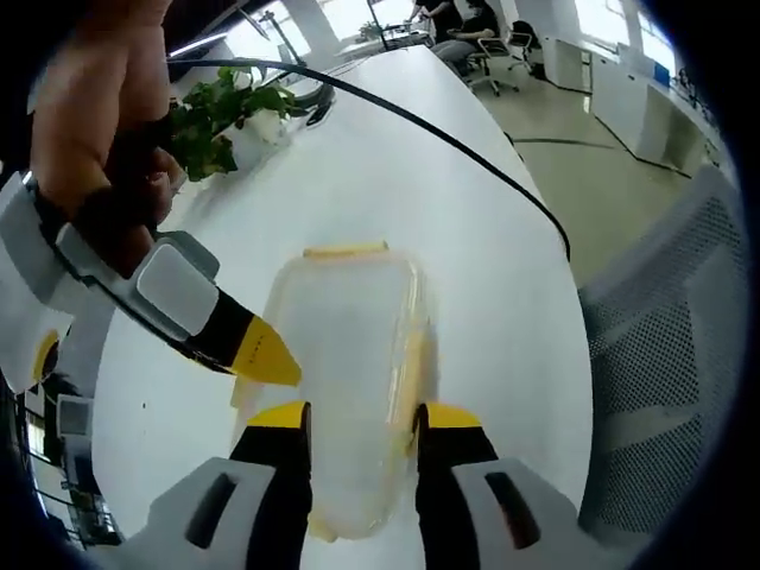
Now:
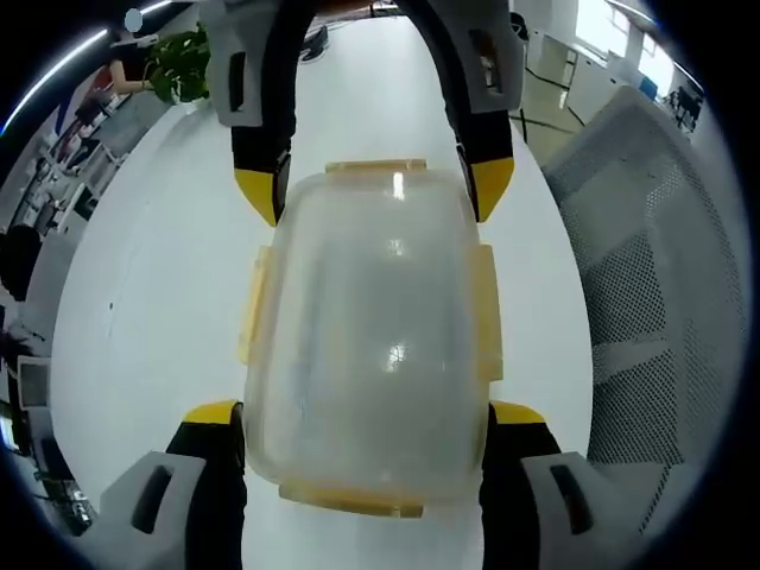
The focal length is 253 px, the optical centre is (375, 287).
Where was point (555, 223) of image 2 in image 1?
[577, 394]
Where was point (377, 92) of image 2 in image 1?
[376, 179]
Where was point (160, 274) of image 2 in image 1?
[182, 400]
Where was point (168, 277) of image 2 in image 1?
[188, 407]
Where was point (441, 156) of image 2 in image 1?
[444, 304]
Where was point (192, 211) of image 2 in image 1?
hidden
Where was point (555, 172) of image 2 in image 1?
[595, 301]
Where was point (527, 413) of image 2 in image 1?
on the gripper
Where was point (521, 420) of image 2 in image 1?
on the gripper
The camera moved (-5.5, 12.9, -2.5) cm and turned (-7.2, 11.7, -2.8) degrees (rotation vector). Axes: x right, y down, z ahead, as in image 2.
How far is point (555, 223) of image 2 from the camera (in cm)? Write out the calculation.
Same point in image 1: (577, 394)
Lens distortion: too large to triangulate
Depth by eye ≈ 19.2 cm
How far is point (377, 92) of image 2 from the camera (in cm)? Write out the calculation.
Same point in image 1: (376, 179)
Lens distortion: too large to triangulate
Depth by eye ≈ 31.5 cm
